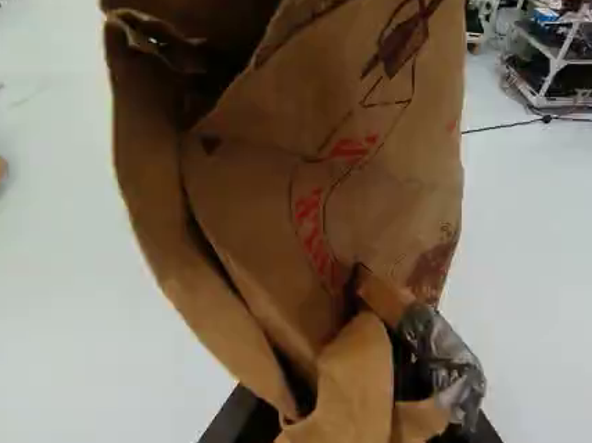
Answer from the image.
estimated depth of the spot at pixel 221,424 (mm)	105
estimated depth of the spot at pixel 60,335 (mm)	1109
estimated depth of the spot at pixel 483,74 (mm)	2105
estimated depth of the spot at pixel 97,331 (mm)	1106
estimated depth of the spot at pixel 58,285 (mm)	1231
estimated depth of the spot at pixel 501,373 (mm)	880
